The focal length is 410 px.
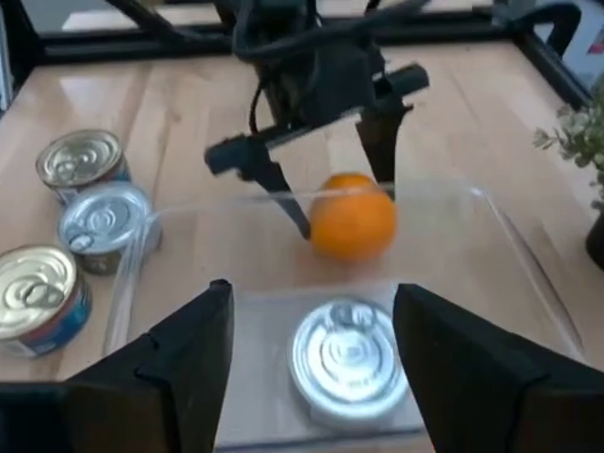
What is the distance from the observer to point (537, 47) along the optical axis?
569 millimetres

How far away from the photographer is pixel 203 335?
0.239ft

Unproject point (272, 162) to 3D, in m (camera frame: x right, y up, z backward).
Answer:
(-0.023, 0.048, -0.307)

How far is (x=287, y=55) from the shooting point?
270 mm

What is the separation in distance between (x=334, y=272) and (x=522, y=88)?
0.374 metres

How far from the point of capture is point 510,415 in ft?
0.206

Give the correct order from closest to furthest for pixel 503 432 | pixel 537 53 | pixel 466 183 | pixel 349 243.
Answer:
1. pixel 503 432
2. pixel 349 243
3. pixel 466 183
4. pixel 537 53

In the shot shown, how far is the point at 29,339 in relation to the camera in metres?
0.276

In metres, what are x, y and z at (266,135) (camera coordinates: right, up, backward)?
(-0.028, 0.069, -0.307)

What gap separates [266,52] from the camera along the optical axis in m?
0.258

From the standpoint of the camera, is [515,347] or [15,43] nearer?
[515,347]

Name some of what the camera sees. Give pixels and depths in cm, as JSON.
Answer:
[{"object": "can", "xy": [346, 359], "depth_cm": 26.7}, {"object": "orange", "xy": [352, 217], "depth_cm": 33.2}]

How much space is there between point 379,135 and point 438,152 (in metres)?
0.148

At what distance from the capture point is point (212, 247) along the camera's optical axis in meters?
0.371

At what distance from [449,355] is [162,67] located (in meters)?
0.603

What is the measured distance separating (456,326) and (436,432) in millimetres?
24

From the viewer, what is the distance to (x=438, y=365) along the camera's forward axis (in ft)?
0.270

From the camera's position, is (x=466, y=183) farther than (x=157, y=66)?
No
